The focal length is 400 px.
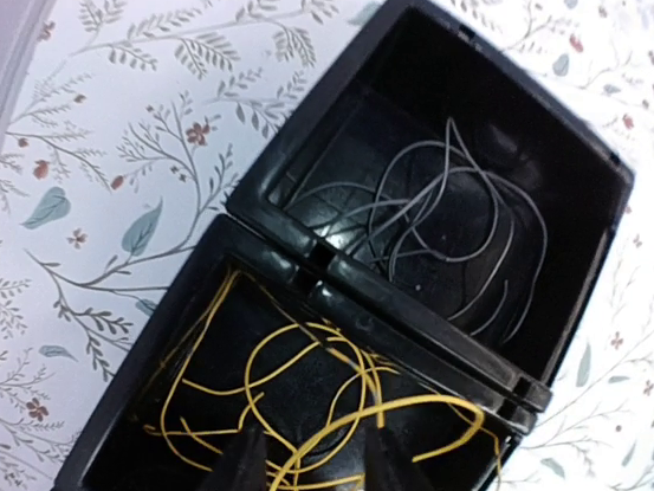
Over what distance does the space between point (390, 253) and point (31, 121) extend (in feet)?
0.735

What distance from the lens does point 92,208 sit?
7.51 inches

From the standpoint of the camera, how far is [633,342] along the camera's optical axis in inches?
9.15

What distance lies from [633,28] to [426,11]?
0.306 meters

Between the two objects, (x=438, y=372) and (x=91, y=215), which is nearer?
(x=438, y=372)

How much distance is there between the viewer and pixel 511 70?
0.146 meters

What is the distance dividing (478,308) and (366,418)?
85 millimetres

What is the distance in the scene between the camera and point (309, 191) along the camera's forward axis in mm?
205

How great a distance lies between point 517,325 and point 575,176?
8.6 cm

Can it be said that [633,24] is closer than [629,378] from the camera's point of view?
No

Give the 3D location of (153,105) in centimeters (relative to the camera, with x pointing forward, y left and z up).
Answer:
(20.1, 9.6, 7.8)

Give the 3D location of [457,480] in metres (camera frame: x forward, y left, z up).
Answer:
(0.171, -0.065, -0.117)

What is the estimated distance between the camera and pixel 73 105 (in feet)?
0.637

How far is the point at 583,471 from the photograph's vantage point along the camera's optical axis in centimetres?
21.7

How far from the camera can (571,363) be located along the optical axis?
222 millimetres

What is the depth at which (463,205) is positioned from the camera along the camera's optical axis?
0.709 ft

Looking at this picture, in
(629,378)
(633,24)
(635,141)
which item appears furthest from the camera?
(633,24)
